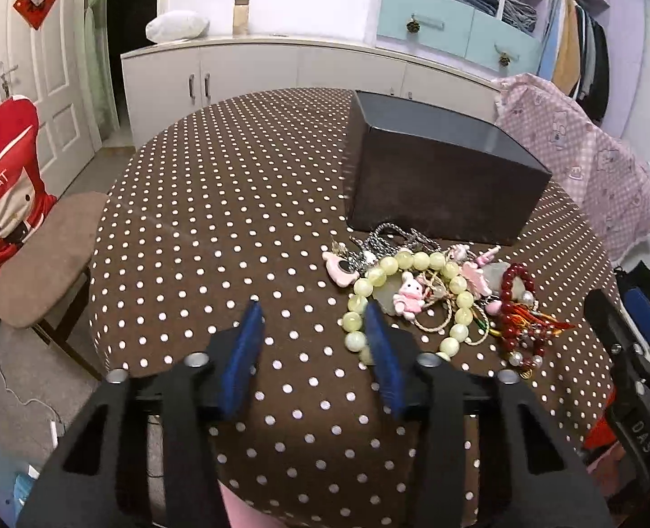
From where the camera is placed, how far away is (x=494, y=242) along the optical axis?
7.26 inches

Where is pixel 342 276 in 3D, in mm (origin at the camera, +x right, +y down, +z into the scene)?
(9, 6, 141)

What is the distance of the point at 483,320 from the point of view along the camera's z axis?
5.49 inches

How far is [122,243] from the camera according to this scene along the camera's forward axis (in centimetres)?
14.1

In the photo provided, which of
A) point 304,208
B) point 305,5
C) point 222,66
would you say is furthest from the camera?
point 305,5

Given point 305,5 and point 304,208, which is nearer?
point 304,208

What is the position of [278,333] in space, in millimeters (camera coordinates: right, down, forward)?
(-21, 32, 122)

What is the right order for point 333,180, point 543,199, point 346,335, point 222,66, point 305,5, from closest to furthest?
1. point 346,335
2. point 333,180
3. point 543,199
4. point 222,66
5. point 305,5

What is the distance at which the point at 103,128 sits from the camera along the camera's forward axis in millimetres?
1501

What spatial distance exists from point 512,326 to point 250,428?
0.449ft

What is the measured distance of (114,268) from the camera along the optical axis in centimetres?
12.8

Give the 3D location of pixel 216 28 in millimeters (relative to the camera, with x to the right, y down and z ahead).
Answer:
(-545, -1180, 947)

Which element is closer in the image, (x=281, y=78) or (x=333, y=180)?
(x=333, y=180)

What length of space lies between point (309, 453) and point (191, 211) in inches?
6.15

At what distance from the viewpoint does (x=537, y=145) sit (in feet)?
2.243

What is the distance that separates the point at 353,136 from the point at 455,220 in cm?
8.8

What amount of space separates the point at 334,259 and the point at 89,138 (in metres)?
2.309

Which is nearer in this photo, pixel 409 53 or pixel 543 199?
pixel 543 199

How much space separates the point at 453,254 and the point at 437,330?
56 millimetres

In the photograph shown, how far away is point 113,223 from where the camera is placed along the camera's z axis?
14.9cm

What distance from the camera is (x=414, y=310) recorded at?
129 mm

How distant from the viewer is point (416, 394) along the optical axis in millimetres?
68

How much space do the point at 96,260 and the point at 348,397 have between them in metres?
0.161
